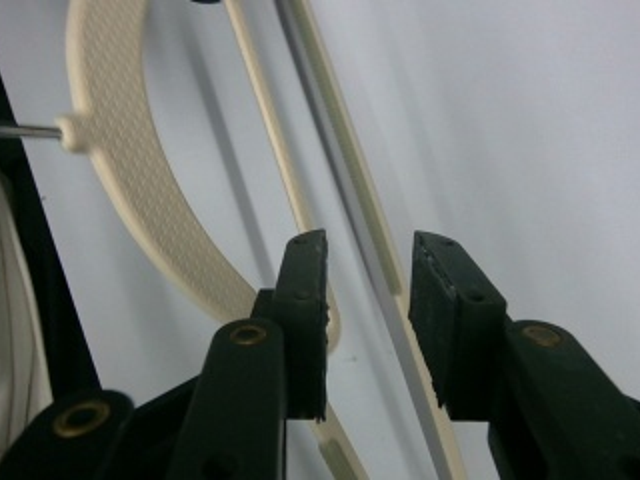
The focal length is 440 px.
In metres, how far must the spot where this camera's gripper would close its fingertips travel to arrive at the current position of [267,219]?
0.108

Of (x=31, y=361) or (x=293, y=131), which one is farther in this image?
(x=31, y=361)

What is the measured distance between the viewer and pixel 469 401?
3.22 inches

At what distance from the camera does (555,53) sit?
0.691 ft

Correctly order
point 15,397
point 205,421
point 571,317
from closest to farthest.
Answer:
point 205,421 → point 571,317 → point 15,397

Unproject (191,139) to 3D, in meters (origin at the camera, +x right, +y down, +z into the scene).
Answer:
(-0.063, -0.049, 0.214)

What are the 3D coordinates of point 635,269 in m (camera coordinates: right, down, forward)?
(0.155, 0.014, 0.208)

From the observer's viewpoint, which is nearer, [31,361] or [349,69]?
[349,69]

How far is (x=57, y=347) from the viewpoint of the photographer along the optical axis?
245 mm

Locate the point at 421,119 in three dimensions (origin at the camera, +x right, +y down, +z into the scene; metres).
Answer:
(0.050, -0.059, 0.211)

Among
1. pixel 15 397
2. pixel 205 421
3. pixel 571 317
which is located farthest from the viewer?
pixel 15 397

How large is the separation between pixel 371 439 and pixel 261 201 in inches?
5.00

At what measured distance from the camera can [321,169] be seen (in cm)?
21.2

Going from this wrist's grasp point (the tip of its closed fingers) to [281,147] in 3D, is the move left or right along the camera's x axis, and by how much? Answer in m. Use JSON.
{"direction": "left", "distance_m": 0.031}

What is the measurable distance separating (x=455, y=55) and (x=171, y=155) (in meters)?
0.148

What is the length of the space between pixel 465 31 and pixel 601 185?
3.99 inches

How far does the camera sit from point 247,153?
213mm

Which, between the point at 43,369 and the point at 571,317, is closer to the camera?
the point at 571,317

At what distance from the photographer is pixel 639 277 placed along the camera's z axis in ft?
0.681

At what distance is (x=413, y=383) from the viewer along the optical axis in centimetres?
20.9

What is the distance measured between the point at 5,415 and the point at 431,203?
0.792 feet

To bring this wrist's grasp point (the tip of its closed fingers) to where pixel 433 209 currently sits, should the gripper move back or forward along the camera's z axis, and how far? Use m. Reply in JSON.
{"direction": "forward", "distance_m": 0.099}

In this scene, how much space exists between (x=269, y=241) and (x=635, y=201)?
0.594 feet

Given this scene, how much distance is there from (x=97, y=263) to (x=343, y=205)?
0.123 meters

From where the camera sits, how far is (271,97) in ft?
0.700

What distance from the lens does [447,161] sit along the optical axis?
0.692ft

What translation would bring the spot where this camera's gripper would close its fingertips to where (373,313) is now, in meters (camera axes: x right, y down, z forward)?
(0.013, 0.029, 0.098)
